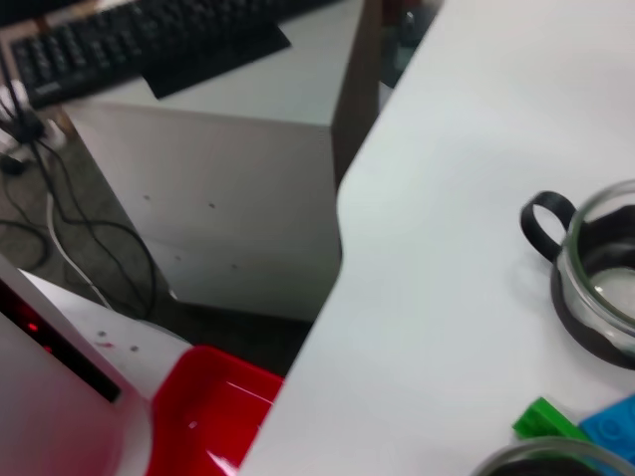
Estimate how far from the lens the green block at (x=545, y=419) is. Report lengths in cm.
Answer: Around 24.0 centimeters.
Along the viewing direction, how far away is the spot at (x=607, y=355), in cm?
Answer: Close to 25.1 centimeters.
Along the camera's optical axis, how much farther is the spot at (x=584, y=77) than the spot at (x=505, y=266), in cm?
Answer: That's about 6.3 centimeters.
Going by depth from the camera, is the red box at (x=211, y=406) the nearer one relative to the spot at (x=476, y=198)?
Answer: no
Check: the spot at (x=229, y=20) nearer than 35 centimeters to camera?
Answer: no
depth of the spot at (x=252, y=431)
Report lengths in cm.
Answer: 82.7 centimeters from the camera.
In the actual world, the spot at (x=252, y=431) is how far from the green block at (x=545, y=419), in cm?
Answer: Straight line: 64.3 centimeters.
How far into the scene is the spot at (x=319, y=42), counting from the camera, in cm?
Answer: I'd estimate 70.1 centimeters.
